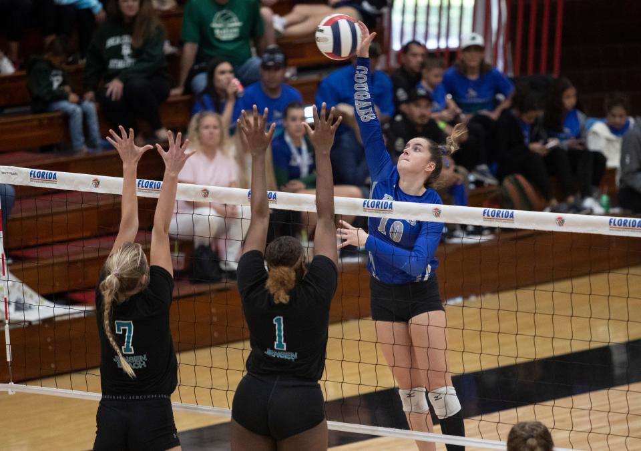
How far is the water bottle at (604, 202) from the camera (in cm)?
2261.4
